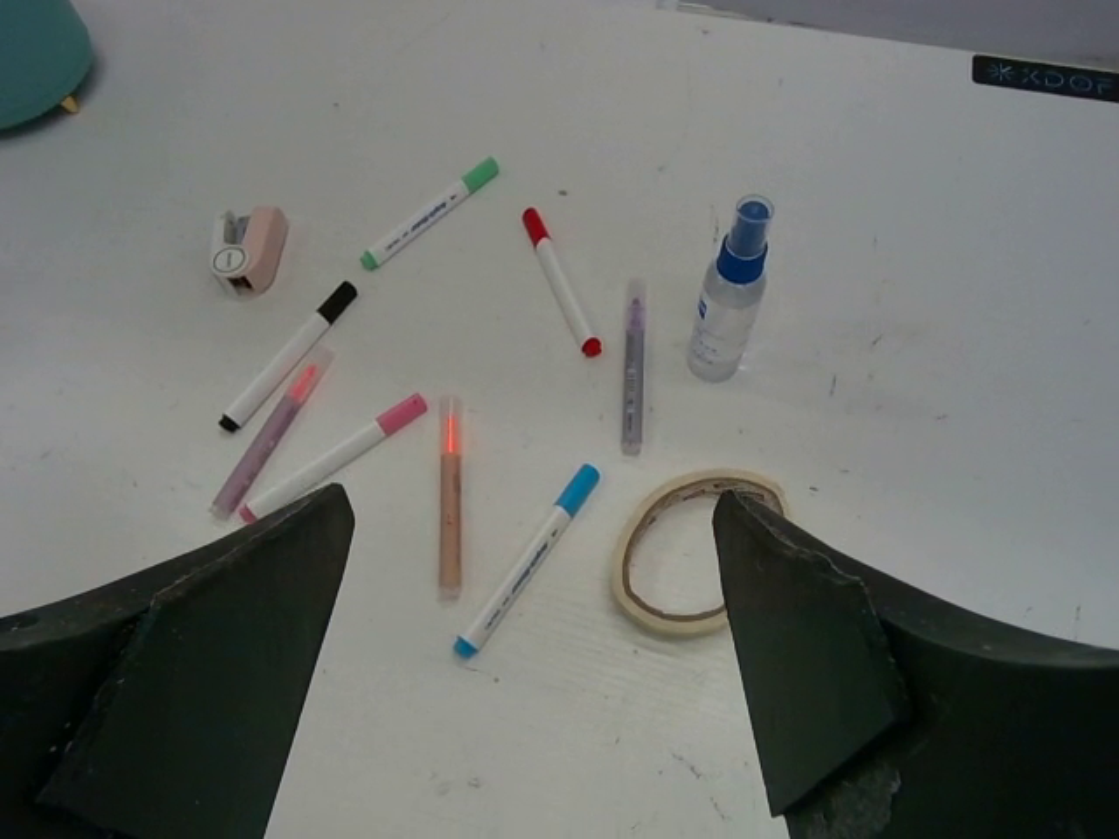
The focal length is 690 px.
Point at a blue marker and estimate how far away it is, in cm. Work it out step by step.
Location: (584, 481)
Opposite edges: (460, 656), (594, 468)
Apparent size = √((594 - 460)² + (656 - 468)²) = 231 px
Actual size ≈ 12.3 cm
Distance = focal length · actual size / apparent size = 690 · 12.3 / 231 = 36.7 cm
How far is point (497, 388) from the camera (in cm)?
42.1
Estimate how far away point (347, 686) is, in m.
0.35
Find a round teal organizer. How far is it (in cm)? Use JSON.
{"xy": [44, 35], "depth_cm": 50.8}
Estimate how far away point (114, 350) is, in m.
0.45
